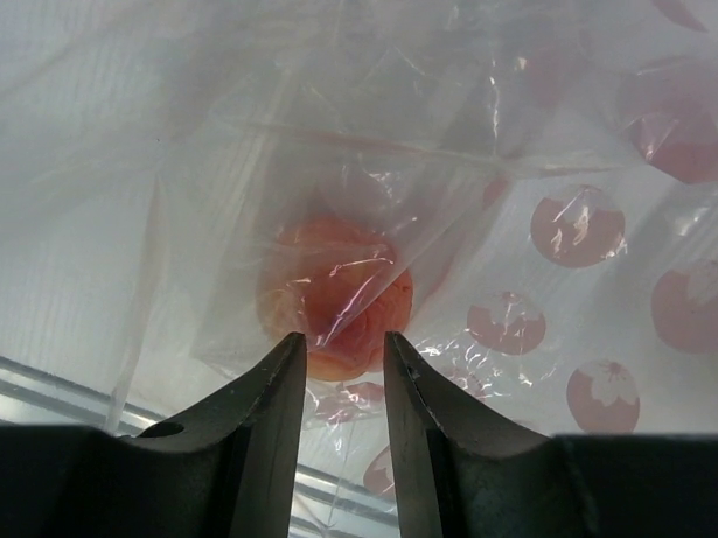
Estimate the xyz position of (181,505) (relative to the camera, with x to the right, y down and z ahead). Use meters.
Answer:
(-0.019, 0.026, 0.049)

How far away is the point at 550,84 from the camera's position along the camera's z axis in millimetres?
182

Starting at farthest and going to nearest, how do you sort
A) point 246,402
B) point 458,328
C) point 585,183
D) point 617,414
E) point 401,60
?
1. point 617,414
2. point 458,328
3. point 585,183
4. point 401,60
5. point 246,402

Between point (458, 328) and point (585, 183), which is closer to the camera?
point (585, 183)

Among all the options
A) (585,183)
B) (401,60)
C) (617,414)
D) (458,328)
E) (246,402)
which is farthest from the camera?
(617,414)

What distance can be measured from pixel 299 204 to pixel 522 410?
16.8 cm

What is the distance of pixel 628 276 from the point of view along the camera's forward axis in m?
0.219

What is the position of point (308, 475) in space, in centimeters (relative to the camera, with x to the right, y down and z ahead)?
(-3.1, 12.6, 27.6)

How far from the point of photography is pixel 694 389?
249 mm

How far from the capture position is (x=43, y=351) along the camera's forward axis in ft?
0.778

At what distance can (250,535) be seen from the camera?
7.0cm

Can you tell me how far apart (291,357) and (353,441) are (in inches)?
6.62

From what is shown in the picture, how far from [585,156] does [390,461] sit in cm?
19.5

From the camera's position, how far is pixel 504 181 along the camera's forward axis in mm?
199

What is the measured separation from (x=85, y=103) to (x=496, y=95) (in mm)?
167

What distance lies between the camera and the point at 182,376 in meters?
0.243

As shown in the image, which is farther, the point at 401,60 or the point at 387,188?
the point at 387,188

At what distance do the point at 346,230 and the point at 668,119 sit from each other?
14.1cm

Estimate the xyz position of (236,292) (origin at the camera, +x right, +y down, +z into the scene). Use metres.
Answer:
(-0.060, 0.011, 0.221)

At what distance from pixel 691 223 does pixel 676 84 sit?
0.208ft

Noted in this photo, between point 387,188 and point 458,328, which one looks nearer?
point 387,188

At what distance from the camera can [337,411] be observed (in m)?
0.250

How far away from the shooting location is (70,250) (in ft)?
0.698
